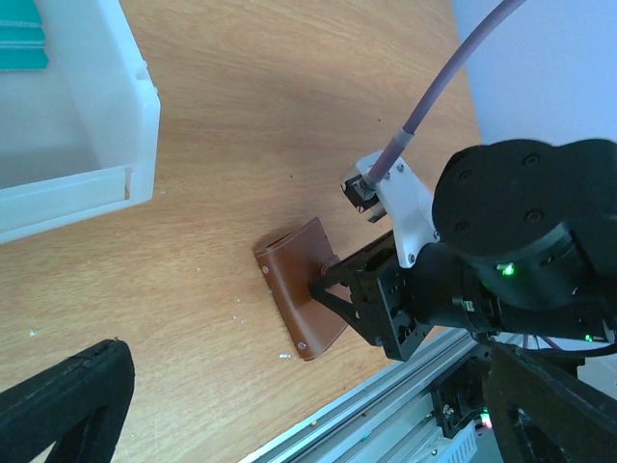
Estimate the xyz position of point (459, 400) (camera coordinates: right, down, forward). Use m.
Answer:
(0.193, 0.216, 0.469)

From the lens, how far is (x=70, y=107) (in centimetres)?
23.3

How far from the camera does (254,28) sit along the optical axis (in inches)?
13.96

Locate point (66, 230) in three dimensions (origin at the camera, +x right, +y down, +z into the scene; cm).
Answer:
(-14.1, 0.1, 22.1)

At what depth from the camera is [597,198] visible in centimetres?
12.7

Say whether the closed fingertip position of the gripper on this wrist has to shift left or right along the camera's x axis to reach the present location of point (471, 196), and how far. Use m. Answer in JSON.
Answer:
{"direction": "right", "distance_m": 0.070}

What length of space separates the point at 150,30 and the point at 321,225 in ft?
0.711

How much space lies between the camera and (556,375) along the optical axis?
0.239 ft

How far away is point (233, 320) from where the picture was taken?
288 millimetres

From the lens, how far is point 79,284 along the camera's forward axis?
22.1cm

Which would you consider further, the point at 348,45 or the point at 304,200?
the point at 348,45

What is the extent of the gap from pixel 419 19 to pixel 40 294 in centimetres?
65.5

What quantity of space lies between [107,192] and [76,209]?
0.058 ft

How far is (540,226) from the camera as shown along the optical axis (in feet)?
0.444

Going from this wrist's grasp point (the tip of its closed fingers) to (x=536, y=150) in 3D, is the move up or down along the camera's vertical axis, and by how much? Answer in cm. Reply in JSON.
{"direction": "up", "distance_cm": 6.5}

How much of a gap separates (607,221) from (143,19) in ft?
1.014

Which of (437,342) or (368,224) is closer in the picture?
(368,224)

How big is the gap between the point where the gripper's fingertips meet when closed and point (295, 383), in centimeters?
24.4

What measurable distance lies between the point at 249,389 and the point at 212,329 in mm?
56

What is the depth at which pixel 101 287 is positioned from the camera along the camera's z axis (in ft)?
0.751

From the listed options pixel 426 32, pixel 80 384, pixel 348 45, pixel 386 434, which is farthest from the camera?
pixel 426 32

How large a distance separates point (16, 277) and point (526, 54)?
0.823 m

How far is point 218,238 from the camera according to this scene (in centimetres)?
29.1

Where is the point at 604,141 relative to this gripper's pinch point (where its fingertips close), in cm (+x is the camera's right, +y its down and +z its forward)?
(10.7, -6.5, 3.9)

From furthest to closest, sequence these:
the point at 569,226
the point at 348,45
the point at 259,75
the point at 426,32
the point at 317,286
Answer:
the point at 426,32, the point at 348,45, the point at 259,75, the point at 317,286, the point at 569,226

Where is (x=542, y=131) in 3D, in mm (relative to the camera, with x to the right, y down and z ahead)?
(431, -177, 681)

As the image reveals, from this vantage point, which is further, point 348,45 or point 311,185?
point 348,45
